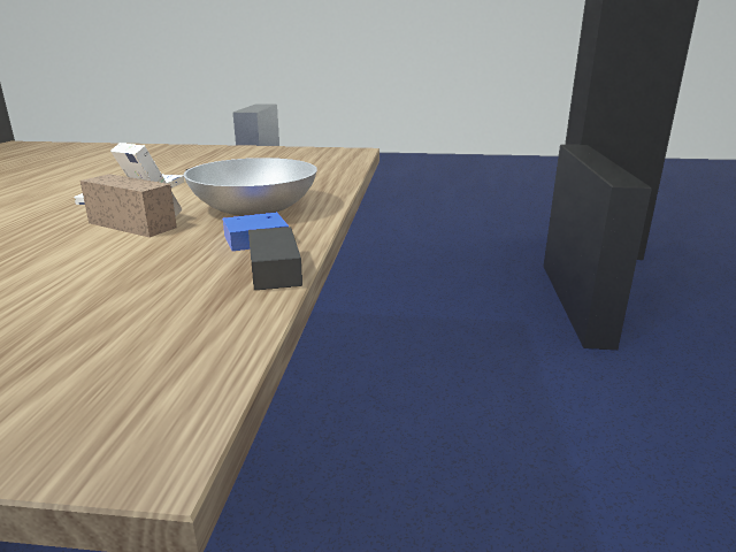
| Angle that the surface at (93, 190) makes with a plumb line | 1° |
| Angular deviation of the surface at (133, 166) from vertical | 25° |
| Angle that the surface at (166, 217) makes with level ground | 90° |
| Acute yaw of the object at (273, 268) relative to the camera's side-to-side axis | 77° |
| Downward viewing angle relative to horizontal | 23° |
